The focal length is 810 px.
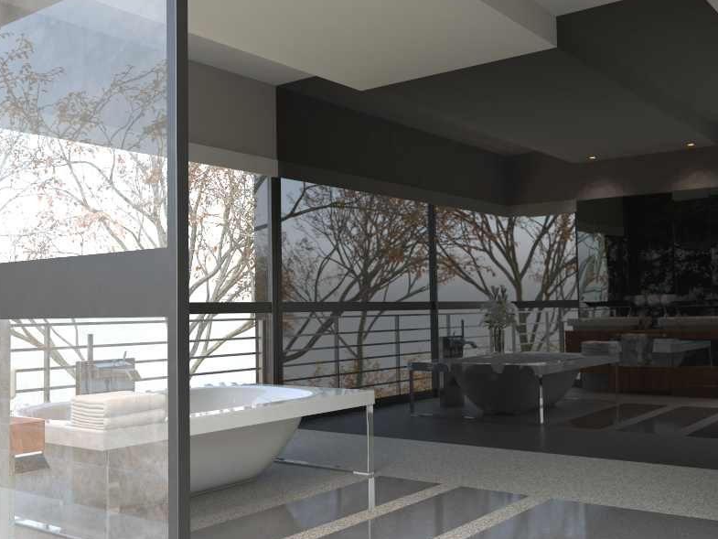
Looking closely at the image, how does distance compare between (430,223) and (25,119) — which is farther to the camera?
(430,223)

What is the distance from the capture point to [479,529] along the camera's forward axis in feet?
12.0

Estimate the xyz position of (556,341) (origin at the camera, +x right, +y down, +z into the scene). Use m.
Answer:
(1.34, 0.49, 5.52)

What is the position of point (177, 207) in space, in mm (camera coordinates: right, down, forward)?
(-241, -83, 1078)

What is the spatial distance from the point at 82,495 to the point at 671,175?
424 centimetres

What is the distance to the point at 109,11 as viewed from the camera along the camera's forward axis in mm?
3613

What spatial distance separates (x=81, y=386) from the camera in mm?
1949

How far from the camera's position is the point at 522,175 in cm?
571

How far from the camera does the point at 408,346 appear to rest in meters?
6.26

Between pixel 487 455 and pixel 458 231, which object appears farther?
pixel 458 231

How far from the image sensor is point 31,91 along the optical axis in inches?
134

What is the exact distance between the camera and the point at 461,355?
19.6ft

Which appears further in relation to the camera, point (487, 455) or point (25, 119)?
point (487, 455)

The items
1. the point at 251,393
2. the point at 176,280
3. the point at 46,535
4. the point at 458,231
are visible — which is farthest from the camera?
the point at 458,231

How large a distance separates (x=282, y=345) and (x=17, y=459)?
5092mm

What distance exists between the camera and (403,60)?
583cm

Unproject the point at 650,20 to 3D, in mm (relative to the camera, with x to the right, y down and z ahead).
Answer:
(1875, -1599, 5199)

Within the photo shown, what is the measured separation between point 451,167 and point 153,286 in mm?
5116

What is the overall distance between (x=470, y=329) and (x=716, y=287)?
1.72 metres

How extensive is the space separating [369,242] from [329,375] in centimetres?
116

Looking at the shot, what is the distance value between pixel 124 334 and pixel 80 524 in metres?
0.77

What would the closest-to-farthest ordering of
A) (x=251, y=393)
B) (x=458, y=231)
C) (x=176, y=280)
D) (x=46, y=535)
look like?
(x=176, y=280) < (x=46, y=535) < (x=251, y=393) < (x=458, y=231)

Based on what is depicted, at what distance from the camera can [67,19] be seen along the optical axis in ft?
12.3
